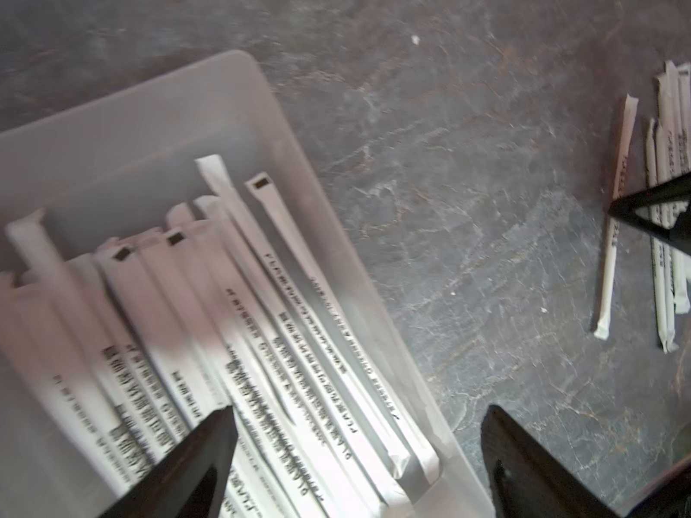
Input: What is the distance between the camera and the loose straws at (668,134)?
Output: about 31.6 cm
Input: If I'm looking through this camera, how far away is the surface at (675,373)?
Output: about 29.8 cm
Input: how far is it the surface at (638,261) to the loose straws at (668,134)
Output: about 14.9 cm
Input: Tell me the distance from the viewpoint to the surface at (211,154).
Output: about 19.6 cm
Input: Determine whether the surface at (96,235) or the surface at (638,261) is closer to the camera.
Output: the surface at (96,235)
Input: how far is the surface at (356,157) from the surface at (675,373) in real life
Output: about 39.9 cm
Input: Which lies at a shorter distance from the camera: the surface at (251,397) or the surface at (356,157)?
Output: the surface at (251,397)
